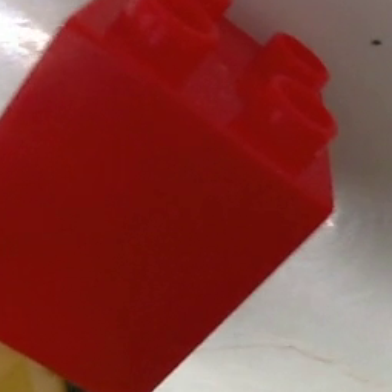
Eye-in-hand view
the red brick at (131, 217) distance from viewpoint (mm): 58
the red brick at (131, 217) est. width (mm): 30
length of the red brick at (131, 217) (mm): 46
